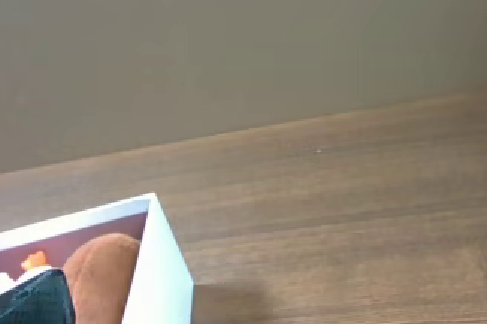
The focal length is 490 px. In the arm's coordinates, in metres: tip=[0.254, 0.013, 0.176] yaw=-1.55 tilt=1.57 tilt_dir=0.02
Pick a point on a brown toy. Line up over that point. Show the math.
Brown toy: at (100, 266)
Spot straight below the gripper: below the image
Gap right in the image ≈ -0.162 m
Gap up in the image ≈ 0.162 m
Image right, in the arm's axes = (cos(yaw), sin(yaw)) = (cos(-1.55), sin(-1.55)) = (0.021, -1.000)
Image up, in the arm's axes = (-sin(yaw), cos(yaw)) = (1.000, 0.021)
Move = gap right × image right + gap up × image up = -0.162 × (0.021, -1.000) + 0.162 × (1.000, 0.021) = (0.159, 0.165) m
Target = tip + move = (0.254, 0.013) + (0.159, 0.165) = (0.413, 0.178) m
Distance to move = √(0.159² + 0.165²) = 0.229 m
Lined up before moving (within 0.02 m)? 0.229 ≥ 0.02, so no
